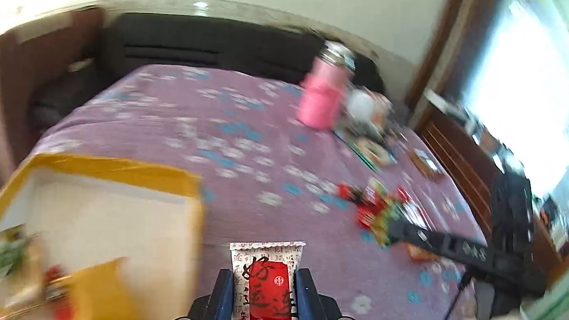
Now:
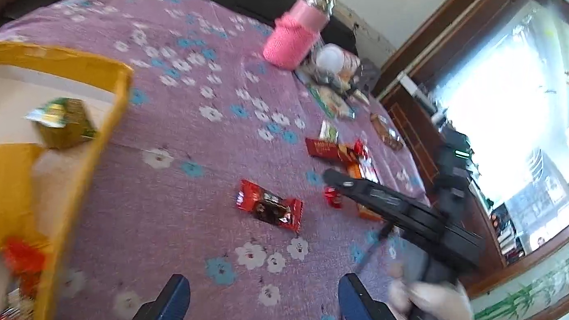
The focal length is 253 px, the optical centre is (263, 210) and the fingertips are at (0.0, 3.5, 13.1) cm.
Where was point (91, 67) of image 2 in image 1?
[158, 176]
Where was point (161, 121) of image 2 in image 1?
[229, 215]
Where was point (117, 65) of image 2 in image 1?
[184, 173]
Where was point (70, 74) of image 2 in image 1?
[137, 182]
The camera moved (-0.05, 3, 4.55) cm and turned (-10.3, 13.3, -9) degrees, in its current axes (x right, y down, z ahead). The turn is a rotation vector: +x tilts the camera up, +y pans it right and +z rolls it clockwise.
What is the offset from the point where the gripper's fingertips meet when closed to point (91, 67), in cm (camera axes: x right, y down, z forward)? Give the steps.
Same point in image 1: (158, 176)
Lens distortion: too large to triangulate
Estimated depth ≈ 16.1 cm
Right of the camera ≈ -15.6 cm
Down from the camera ≈ -12.9 cm
Offset = (right, down, depth) - fingertips = (-15.6, -12.9, 16.1) - (0.0, 3.5, 13.1) = (-15.6, -16.4, 3.0) cm
Between the fingers? no
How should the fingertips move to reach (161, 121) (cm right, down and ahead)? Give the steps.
Same point in image 1: (229, 215)
Lens distortion: too large to triangulate
Estimated depth ≈ 21.5 cm
Right of the camera ≈ -9.7 cm
Down from the camera ≈ -8.5 cm
Offset = (right, down, depth) - fingertips = (-9.7, -8.5, 21.5) - (0.0, 3.5, 13.1) = (-9.7, -12.0, 8.4) cm
Between the fingers? no
